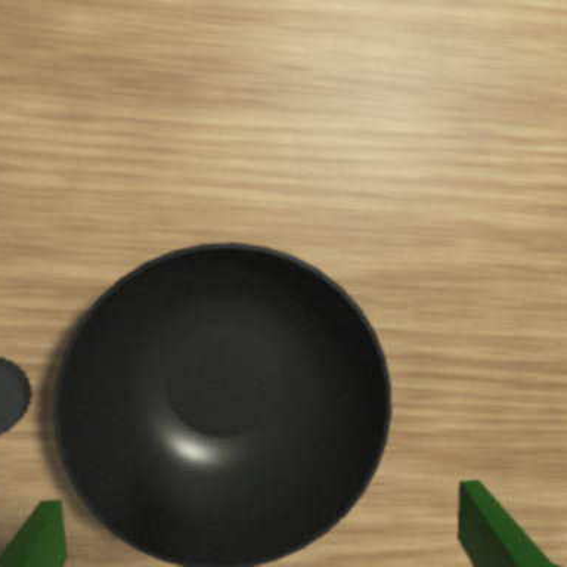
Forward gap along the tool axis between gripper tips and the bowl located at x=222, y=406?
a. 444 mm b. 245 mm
b. 245 mm
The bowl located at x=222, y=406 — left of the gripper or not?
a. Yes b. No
a. Yes
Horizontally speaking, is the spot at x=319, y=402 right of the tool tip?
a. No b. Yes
b. Yes
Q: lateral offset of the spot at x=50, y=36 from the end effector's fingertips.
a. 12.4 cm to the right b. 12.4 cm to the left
b. 12.4 cm to the left
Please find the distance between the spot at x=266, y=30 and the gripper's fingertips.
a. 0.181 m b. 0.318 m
b. 0.318 m
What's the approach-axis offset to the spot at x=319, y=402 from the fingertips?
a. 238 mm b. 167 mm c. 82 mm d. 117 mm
a. 238 mm
